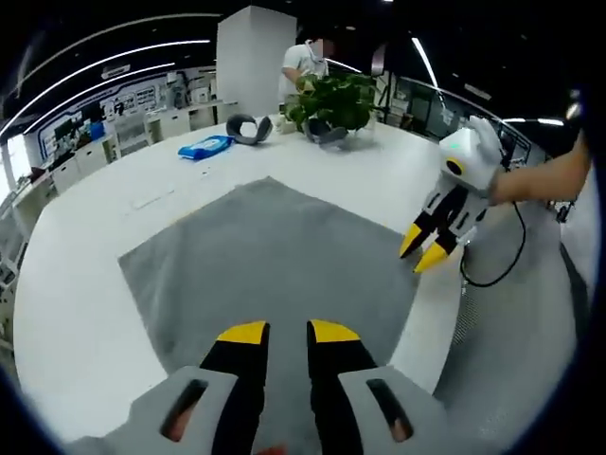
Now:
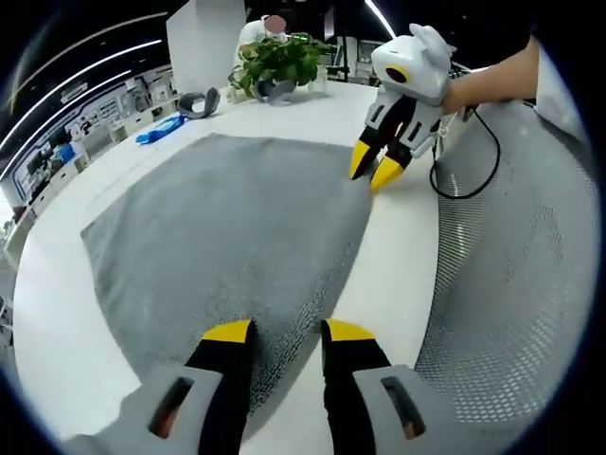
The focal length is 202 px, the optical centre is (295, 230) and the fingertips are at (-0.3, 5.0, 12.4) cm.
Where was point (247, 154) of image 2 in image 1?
[306, 216]
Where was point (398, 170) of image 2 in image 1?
[442, 255]
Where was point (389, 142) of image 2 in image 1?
[439, 228]
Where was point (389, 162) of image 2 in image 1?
[437, 248]
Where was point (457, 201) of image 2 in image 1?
[477, 288]
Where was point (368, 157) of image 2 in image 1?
[418, 239]
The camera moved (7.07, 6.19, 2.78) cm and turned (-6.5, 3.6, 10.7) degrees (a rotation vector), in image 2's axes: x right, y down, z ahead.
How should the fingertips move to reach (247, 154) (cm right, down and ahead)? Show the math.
Same point in image 1: (306, 216)
Lens distortion: too large to triangulate
Depth by eye: about 28.9 cm
Right of the camera: about -7.4 cm
Down from the camera: about -11.6 cm
From the fingertips = (right, down, depth) - fingertips = (-7.4, -11.6, 28.9) - (-0.3, 5.0, 12.4) = (-7.1, -16.6, 16.5) cm
Is that point where the fingertips would close? no
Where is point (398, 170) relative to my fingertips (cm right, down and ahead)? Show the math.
Same point in image 1: (442, 255)
Lens distortion: too large to triangulate
Depth by eye: about 18.9 cm
Right of the camera: about 11.0 cm
Down from the camera: about -6.5 cm
From the fingertips = (right, down, depth) - fingertips = (11.0, -6.5, 18.9) - (-0.3, 5.0, 12.4) = (11.3, -11.5, 6.5) cm
Is that point where the fingertips would close? no
